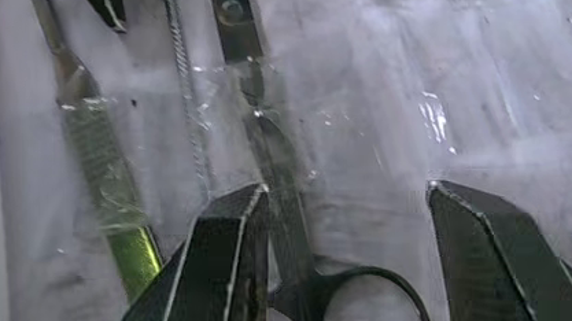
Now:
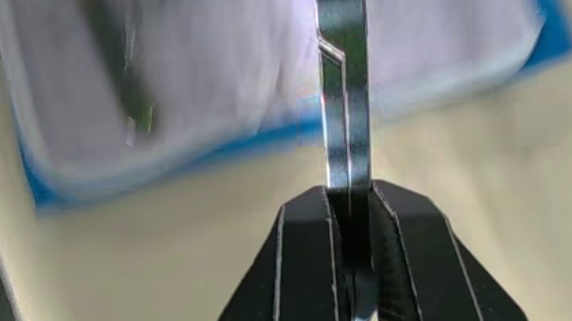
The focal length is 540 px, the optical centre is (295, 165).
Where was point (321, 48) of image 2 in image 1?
moved
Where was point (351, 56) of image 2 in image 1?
moved
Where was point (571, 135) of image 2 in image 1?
out of view
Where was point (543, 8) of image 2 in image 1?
out of view
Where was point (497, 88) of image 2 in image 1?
out of view
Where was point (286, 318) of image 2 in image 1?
on the gripper
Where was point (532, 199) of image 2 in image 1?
out of view
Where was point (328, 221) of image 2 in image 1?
on the gripper
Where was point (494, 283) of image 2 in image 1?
on the gripper
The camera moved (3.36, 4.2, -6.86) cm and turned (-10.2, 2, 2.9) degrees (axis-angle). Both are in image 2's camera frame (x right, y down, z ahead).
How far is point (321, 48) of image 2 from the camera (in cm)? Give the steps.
Same point in image 1: it moved, so can't triangulate
Depth ≈ 10.0 cm
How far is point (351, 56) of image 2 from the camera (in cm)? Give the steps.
Same point in image 1: it moved, so can't triangulate
Depth ≈ 9.9 cm
